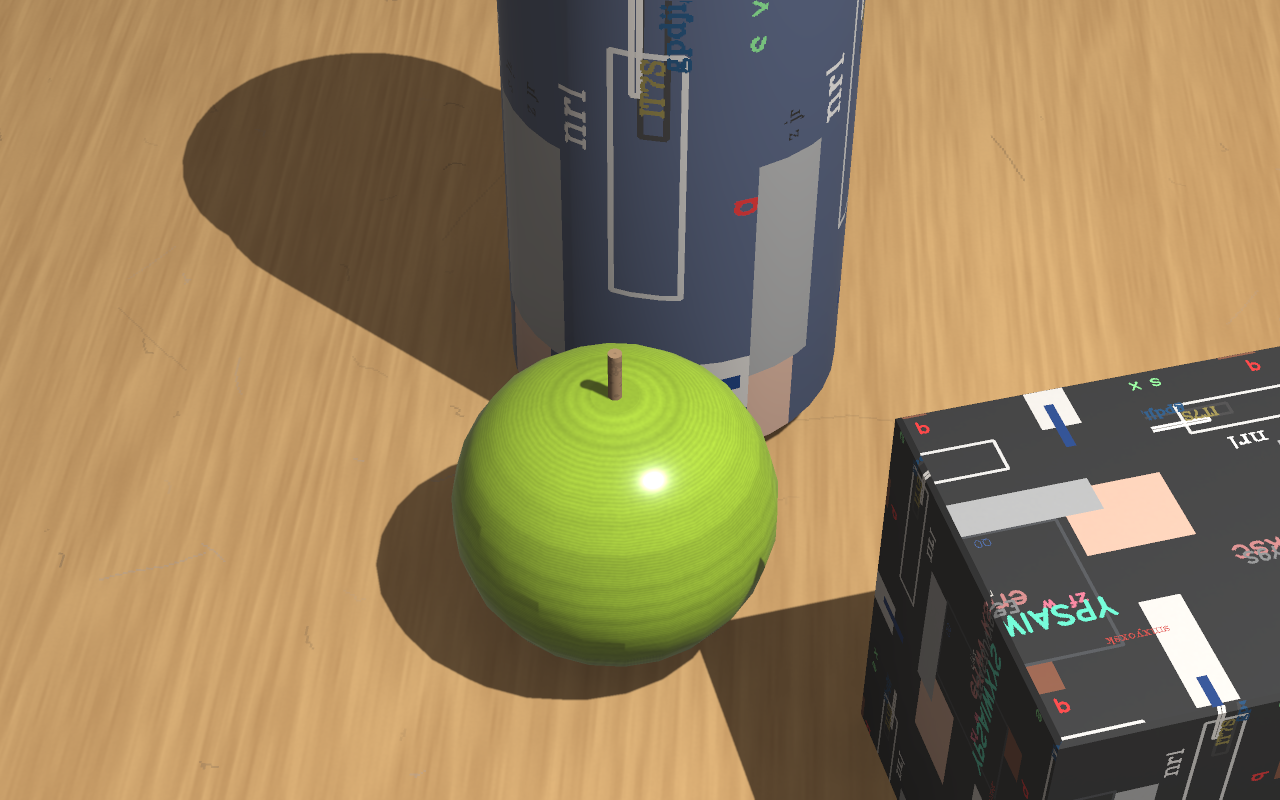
From the camera's viewpoint, the closer of the point at (736,194) and the point at (483,49) is the point at (736,194).
The distance between the lens and the point at (593,397) is 40 cm.
The direct distance between the point at (666,73) and the point at (736,194) works out to 3 cm.
From the viewpoint of this photo, the point at (1259,732) is 33 cm away.
Of the point at (1239,738) and the point at (696,77), nearest the camera position is the point at (1239,738).
The camera is separated from the point at (666,73) by 39 cm.
In the real scene, the point at (593,397) and the point at (696,77) are separated by 6 cm, point to point.
The point at (1259,732) lies at a distance from the point at (483,49) of about 30 cm.
